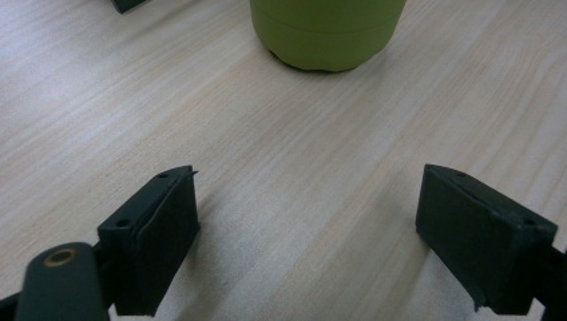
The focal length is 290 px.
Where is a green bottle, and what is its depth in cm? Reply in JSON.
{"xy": [328, 34], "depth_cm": 11.7}
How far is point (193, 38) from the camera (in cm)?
15.3
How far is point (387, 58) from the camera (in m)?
0.15
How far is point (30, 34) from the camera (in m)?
0.15
